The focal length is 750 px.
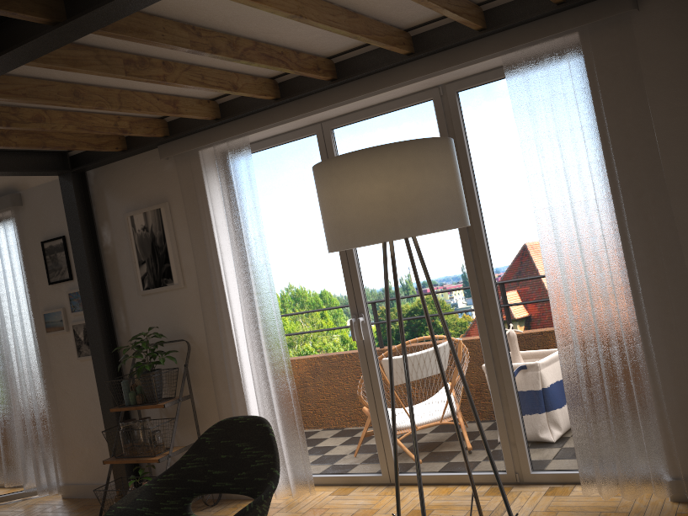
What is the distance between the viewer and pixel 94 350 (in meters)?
5.19

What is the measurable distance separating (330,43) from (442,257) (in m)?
1.35

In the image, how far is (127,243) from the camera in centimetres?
518

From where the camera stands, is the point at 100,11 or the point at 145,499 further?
the point at 145,499

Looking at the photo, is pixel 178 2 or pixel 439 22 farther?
pixel 439 22

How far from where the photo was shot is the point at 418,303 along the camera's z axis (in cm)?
436

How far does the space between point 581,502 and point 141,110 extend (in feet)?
9.89

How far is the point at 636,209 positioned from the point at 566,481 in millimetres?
1530

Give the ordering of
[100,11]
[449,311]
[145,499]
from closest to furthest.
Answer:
1. [100,11]
2. [145,499]
3. [449,311]

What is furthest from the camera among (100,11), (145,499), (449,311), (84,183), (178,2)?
(84,183)

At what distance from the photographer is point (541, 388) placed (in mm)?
4042

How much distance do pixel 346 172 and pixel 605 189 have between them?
1796mm

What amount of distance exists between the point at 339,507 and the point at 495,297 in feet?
4.95

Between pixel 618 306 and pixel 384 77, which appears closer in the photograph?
pixel 618 306

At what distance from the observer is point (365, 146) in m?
4.43

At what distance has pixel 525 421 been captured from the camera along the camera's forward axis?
411 cm

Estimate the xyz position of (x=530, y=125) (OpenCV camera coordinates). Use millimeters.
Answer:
(924, -654, 3678)

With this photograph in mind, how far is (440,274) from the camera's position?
4.27 m

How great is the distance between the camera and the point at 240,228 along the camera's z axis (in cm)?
464

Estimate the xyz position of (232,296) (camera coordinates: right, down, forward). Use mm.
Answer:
(-696, 242, 4672)

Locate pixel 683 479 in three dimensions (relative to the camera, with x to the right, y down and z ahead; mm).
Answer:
(1538, 1002, 3422)

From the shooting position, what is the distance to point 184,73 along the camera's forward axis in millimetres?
3589

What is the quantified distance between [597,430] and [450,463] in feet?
3.43
